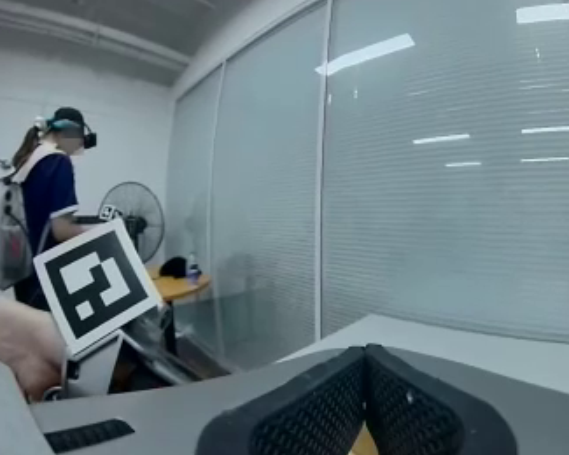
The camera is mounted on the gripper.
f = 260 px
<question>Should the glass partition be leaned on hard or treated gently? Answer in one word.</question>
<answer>Gently</answer>
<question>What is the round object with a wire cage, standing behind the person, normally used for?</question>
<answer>It is used to move air and keep people cool.</answer>
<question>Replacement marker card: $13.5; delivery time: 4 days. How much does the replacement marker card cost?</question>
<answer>The replacement marker card costs $13.5.</answer>
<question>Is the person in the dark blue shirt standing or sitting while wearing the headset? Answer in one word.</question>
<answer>Standing</answer>
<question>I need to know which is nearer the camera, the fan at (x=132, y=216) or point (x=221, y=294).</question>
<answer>point (x=221, y=294)</answer>
